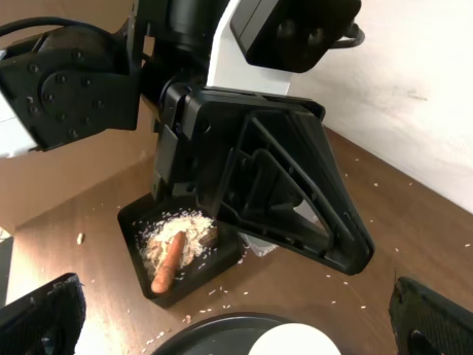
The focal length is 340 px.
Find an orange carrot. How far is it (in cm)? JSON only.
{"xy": [172, 262], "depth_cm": 60.0}
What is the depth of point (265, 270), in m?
0.56
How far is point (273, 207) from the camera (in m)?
0.18
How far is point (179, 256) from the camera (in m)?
0.61
